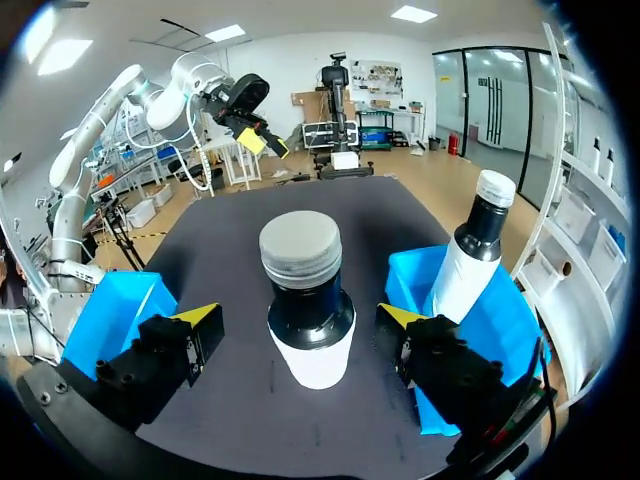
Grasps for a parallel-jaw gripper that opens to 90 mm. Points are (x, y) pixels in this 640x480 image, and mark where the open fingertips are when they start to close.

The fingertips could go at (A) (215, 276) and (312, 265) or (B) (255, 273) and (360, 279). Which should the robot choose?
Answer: B

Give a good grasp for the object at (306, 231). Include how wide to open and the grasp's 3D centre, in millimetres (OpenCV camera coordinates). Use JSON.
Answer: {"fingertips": [[251, 290], [360, 273]], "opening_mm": 61, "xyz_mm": [-1, 26, 113]}

